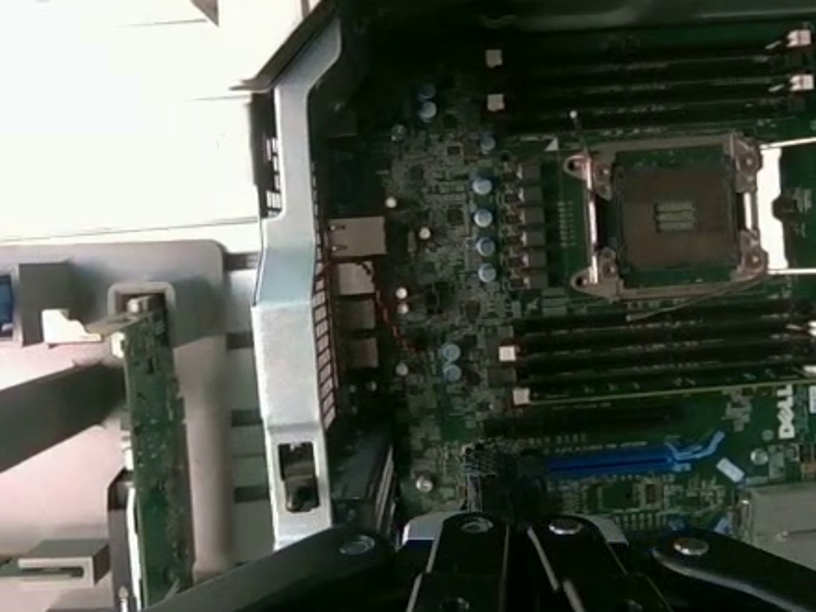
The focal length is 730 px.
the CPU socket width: 8.3 cm
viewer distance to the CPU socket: 35.0 cm
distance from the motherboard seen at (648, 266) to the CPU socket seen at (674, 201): 3.4 cm
